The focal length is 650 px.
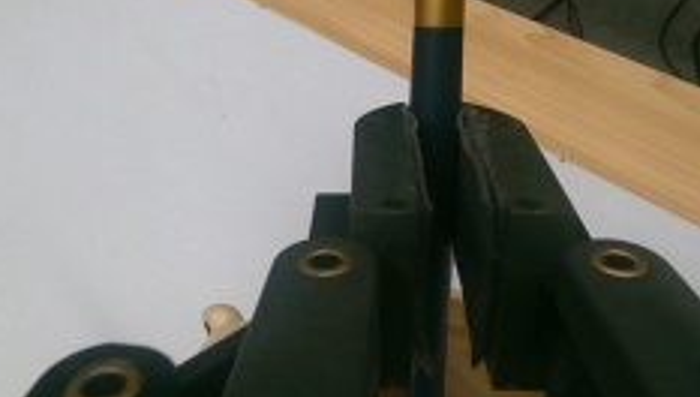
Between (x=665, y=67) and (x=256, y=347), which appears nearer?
(x=256, y=347)

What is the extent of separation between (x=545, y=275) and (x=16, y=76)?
0.364 m

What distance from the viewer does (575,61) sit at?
1.132 ft

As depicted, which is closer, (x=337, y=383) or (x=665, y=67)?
(x=337, y=383)

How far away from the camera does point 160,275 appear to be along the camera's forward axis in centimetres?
26.9

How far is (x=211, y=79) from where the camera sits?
1.125 feet

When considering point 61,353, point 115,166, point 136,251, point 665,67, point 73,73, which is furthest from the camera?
point 665,67

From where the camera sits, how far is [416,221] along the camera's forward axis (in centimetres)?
8.0

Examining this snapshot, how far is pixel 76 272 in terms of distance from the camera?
27.6 centimetres

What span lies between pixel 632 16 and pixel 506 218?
1.517 m

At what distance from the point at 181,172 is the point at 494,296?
0.241 m

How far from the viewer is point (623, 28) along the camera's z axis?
1.380 meters

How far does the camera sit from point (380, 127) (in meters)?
0.105

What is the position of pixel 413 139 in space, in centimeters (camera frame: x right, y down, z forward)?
(1.0, -0.9, 9.9)

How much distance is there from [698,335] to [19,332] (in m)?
0.259

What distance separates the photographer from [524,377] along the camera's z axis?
8.5 cm

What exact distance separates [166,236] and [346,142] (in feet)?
0.292

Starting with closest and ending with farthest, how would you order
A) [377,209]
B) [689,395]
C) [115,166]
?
[689,395], [377,209], [115,166]

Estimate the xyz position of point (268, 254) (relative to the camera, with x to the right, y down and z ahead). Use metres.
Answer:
(-0.032, 0.022, 0.268)

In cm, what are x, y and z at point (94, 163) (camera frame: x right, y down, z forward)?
(-12.1, -1.7, 31.4)

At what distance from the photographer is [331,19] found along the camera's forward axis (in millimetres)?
395

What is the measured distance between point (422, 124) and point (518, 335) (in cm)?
4.1
